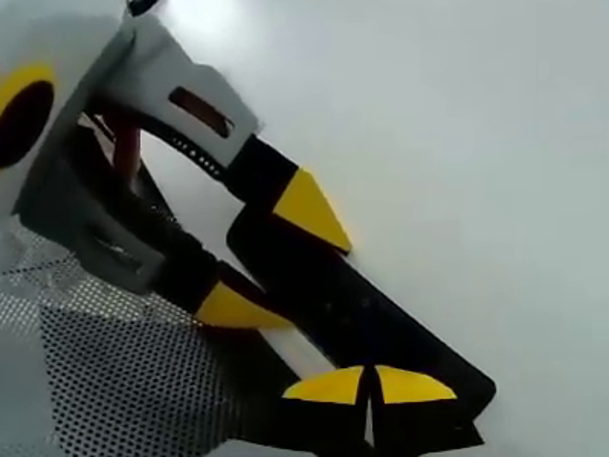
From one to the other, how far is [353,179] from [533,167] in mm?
95

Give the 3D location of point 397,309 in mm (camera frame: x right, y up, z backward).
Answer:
(39, -35, -131)

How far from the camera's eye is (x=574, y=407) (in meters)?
0.088

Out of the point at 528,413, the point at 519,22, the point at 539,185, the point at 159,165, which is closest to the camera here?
the point at 528,413

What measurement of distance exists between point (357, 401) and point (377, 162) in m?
0.120

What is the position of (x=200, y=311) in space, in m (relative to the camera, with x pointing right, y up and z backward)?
(-0.045, -0.034, -0.129)

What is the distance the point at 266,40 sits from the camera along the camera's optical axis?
0.246 meters

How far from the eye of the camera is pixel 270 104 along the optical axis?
0.214 meters

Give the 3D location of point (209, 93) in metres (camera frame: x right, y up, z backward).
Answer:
(-0.036, 0.048, -0.108)

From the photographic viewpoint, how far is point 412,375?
3.62 inches

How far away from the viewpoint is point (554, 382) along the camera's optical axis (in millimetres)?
97

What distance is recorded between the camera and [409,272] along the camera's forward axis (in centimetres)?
14.2

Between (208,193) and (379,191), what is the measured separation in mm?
104

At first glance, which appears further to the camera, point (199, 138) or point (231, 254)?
point (231, 254)

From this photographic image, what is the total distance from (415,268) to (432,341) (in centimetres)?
3.6

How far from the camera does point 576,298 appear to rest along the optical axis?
10.2 centimetres

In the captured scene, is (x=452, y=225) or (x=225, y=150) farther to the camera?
(x=452, y=225)

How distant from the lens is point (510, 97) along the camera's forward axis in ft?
0.462

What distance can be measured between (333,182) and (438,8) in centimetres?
15.6

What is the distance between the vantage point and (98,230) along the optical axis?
0.346ft

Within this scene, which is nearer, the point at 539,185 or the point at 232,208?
the point at 539,185

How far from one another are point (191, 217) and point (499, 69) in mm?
208

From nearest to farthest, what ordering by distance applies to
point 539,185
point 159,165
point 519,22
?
point 539,185
point 519,22
point 159,165
